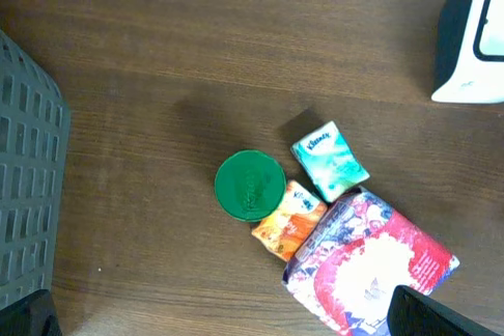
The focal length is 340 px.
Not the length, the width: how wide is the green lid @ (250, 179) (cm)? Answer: The green lid @ (250, 179): about 6.4 centimetres.
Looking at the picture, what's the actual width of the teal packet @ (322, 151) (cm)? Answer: I'd say 5.1 centimetres.
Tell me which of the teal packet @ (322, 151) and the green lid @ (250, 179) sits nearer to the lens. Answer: The nearer one is the green lid.
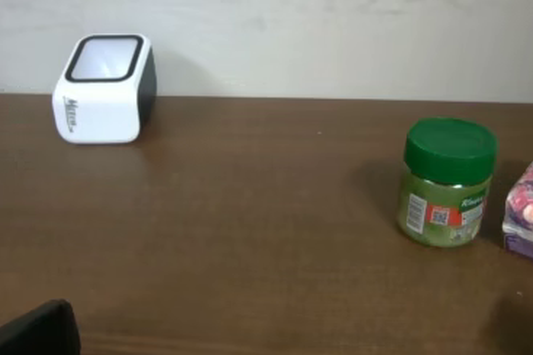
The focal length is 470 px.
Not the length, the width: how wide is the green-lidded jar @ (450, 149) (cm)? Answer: The green-lidded jar @ (450, 149): about 6.1 centimetres.
